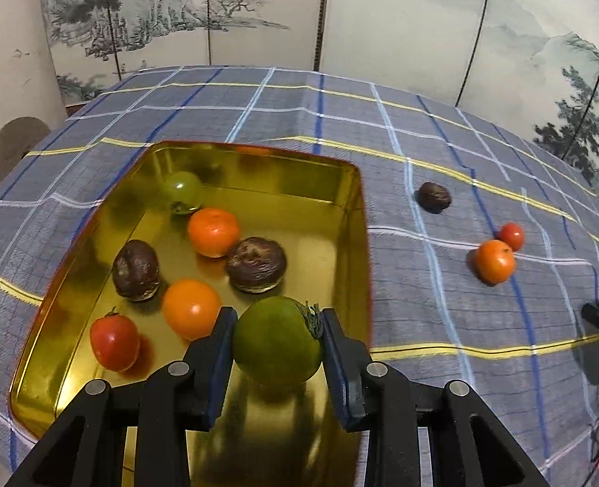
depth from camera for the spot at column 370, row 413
6.4 centimetres

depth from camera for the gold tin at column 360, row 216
18.7 centimetres

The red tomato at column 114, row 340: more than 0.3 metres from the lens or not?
no

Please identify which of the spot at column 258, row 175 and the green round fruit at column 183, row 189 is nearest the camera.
the green round fruit at column 183, row 189

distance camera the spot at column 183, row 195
20.3 centimetres

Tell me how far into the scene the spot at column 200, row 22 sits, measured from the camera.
80.9 centimetres

